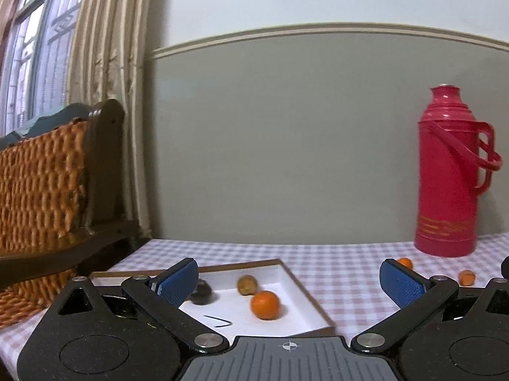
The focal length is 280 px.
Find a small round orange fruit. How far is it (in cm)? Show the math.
Location: (264, 303)
Opposite edges: (250, 305), (280, 305)
Size in pixels = 280 − 250 = 30 px
Actual size ≈ 3.9 cm
Depth = focal length × actual size ÷ size in pixels = 280 × 3.9 ÷ 30 = 36.4 cm
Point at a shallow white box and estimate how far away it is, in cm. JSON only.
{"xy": [303, 318], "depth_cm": 34.0}
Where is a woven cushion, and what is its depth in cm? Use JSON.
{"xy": [56, 183], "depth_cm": 53.6}
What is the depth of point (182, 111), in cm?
68.4
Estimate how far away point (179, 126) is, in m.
0.690
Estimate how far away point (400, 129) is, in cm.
62.4
